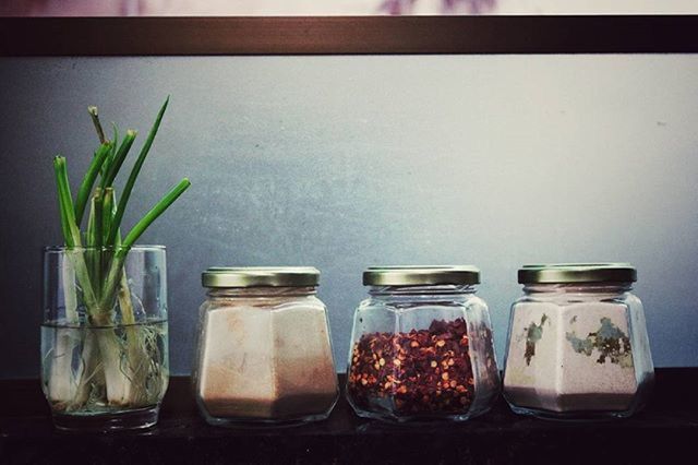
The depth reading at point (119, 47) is 32.0 inches.
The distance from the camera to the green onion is 27.8 inches.
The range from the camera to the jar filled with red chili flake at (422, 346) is 27.6 inches.
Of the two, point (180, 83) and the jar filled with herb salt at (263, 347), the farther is point (180, 83).
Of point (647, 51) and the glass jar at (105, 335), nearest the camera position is the glass jar at (105, 335).
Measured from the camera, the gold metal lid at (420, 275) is 27.8 inches away.
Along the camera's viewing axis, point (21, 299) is 31.7 inches out.
